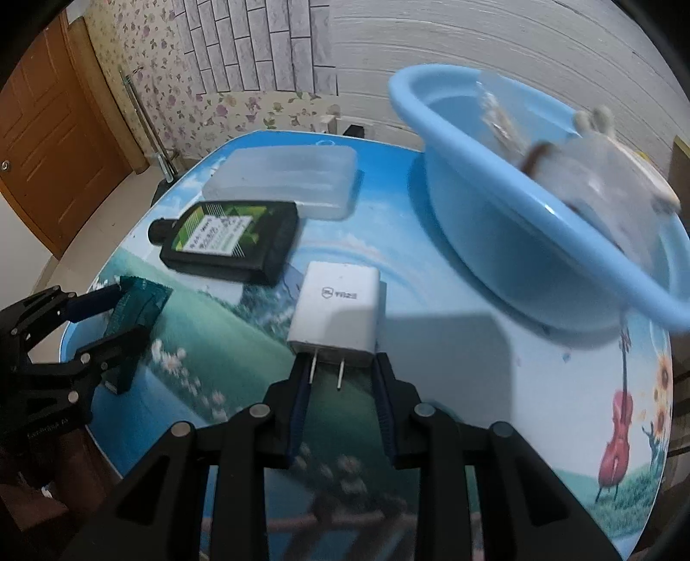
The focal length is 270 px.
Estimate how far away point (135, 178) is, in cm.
133.8
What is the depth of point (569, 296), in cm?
8.5
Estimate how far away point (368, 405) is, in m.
0.119
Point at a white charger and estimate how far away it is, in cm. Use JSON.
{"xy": [336, 310], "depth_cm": 11.7}
